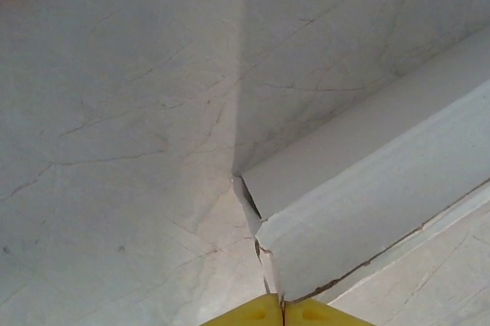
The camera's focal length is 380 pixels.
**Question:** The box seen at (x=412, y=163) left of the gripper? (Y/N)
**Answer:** N

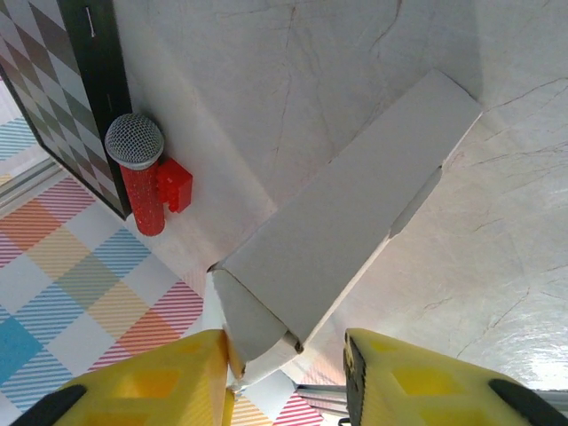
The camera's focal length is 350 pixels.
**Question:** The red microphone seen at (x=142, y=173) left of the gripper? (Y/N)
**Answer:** Y

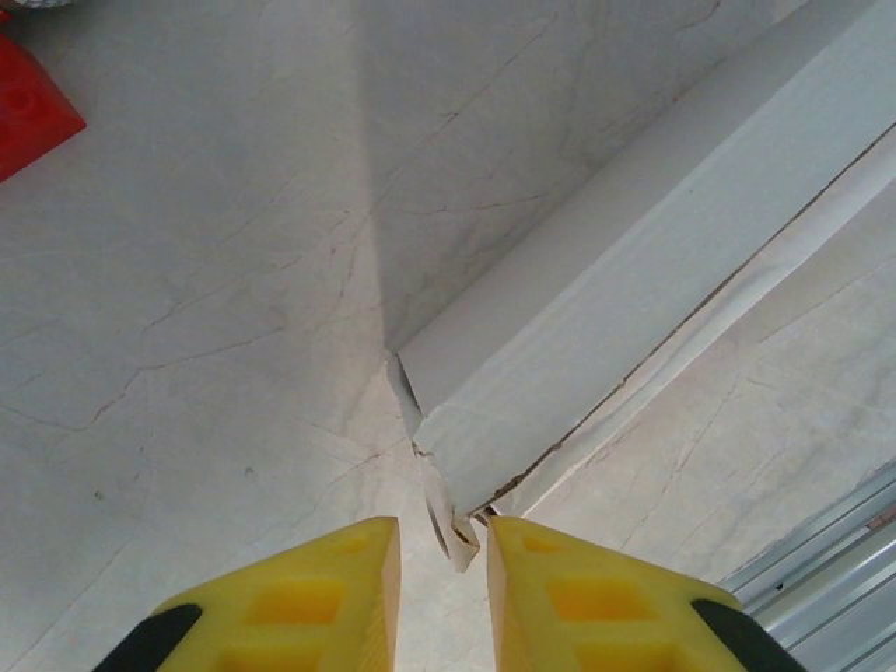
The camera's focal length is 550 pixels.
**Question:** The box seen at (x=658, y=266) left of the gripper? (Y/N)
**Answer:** N

